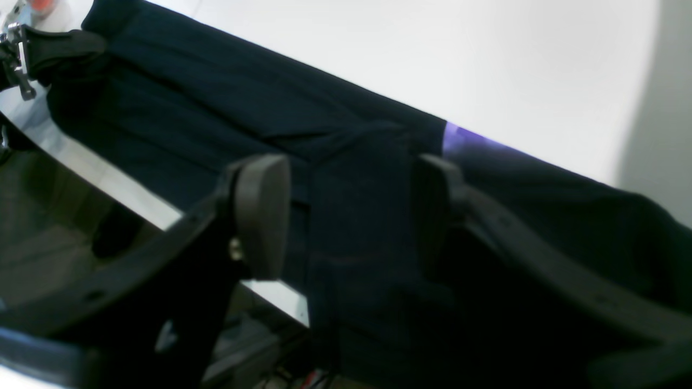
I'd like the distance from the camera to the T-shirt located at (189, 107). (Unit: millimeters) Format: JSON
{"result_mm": 335}
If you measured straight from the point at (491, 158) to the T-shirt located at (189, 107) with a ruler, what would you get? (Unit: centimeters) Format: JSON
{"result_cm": 32}
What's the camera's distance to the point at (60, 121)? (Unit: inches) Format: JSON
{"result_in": 15}
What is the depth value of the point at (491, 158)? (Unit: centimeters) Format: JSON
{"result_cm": 25}
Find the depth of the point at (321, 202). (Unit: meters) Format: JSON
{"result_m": 0.27}
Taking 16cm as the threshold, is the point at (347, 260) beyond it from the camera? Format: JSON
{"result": true}
